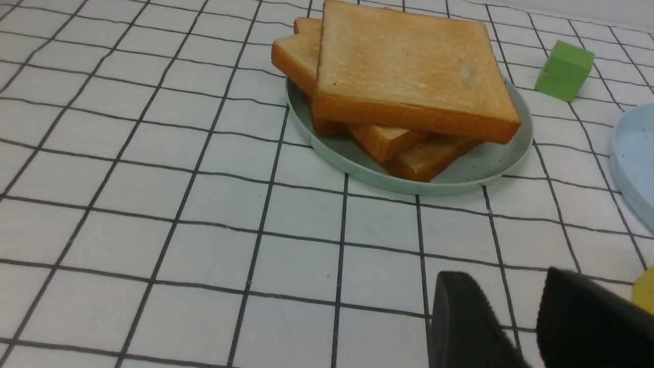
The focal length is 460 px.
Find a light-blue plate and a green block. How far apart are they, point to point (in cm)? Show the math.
Light-blue plate: at (636, 158), depth ~ 36.3 cm
Green block: at (565, 71), depth ~ 39.3 cm
Gap in the image plane ~ 8.6 cm
Depth gap = 39.3 - 36.3 = 3.0 cm
Total distance = sqrt(gap in the image plane**2 + depth gap**2) = sqrt(8.6**2 + 3.0**2) = 9.1 cm
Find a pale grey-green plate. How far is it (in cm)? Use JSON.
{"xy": [469, 181], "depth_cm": 30.1}
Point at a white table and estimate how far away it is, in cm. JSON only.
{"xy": [219, 266], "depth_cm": 24.7}
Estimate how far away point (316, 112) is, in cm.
26.5
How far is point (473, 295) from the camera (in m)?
0.102
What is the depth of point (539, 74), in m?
0.408
